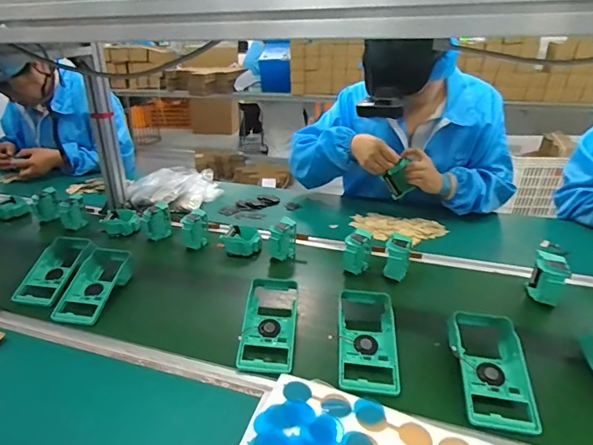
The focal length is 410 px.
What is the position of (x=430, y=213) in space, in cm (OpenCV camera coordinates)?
(35.2, -2.1, 116.4)

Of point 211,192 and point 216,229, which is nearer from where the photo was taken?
point 216,229

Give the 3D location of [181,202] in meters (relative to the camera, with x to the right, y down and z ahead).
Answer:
(-0.318, -0.054, 1.109)

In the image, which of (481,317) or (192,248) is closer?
(481,317)

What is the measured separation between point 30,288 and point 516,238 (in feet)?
3.614

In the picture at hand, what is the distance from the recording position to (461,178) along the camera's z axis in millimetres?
1090

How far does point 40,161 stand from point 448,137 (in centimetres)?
127.5

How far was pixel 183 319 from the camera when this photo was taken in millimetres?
786

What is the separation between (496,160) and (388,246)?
495 millimetres

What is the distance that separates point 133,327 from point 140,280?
0.122 m

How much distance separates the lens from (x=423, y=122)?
111.9 cm

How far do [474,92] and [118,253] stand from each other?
0.925m

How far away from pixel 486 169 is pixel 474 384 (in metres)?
0.710

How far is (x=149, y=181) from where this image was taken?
1.121m

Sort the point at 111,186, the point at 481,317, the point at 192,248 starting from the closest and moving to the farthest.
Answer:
the point at 481,317 → the point at 192,248 → the point at 111,186

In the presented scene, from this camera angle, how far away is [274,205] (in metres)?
1.158

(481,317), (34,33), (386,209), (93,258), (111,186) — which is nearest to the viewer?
(34,33)

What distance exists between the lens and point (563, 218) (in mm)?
1158

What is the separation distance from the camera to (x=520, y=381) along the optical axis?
0.581m

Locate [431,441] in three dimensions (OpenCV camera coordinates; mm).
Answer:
(144, 237, 456)

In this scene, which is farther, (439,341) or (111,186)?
(111,186)

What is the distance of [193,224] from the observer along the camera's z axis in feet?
2.990

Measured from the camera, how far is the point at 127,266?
77.3cm
